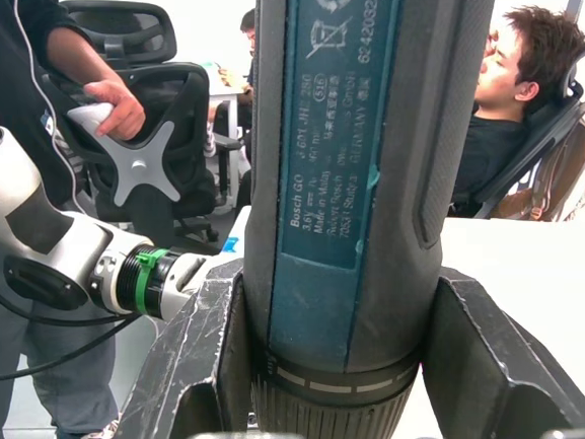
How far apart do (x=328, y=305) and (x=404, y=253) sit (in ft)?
0.050

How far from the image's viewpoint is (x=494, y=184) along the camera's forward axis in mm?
1003

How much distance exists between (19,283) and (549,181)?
3.821 ft

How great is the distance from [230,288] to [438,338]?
0.041m

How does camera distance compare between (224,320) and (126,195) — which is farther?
(126,195)

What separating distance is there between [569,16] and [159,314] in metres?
1.100

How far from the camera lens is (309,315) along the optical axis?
2.69 inches

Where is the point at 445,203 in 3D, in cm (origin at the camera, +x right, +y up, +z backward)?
(2.5, 0.3, -6.4)

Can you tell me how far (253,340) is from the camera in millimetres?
78

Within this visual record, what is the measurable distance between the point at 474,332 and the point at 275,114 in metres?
0.047

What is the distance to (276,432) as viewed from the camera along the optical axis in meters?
0.085

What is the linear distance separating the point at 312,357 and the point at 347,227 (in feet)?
0.087

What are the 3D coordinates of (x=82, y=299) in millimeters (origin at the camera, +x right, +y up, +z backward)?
(-169, -65, -321)

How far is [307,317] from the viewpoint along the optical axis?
0.069 metres

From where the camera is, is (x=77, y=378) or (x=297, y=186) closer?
(x=297, y=186)

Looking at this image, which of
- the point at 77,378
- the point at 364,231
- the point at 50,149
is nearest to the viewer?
the point at 364,231

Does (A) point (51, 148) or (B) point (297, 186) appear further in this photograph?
(A) point (51, 148)

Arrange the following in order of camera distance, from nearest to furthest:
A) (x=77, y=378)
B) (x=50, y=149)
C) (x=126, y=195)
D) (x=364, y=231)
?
(x=364, y=231)
(x=50, y=149)
(x=77, y=378)
(x=126, y=195)

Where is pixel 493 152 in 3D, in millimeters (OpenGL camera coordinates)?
(493, 164, -960)

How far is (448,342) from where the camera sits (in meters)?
0.071

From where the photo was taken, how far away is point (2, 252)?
0.312m

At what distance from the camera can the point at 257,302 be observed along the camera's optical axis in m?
0.073

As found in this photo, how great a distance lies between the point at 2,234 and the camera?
0.298m
